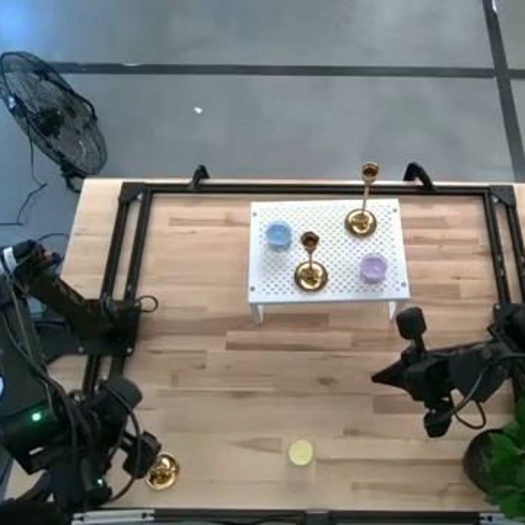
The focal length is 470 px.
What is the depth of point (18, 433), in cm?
53.2
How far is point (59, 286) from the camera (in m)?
0.769
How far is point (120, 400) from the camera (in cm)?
69.1
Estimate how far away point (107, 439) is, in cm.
67.0
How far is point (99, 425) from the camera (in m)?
0.653
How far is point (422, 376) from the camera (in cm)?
61.4
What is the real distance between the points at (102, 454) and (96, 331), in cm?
29.3
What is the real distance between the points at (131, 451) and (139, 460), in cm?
1.8
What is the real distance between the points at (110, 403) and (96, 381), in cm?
4.0
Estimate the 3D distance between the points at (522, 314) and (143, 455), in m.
0.569
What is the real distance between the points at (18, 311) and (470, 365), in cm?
57.3
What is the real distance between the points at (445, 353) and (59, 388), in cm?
51.7
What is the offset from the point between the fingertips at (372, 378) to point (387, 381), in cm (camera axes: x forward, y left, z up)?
-2.1, -1.9, 0.1
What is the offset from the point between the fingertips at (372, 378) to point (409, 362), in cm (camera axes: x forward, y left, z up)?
-5.1, -4.7, 3.6
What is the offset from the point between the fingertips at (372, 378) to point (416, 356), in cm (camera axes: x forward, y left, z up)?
-5.9, -5.5, 4.7
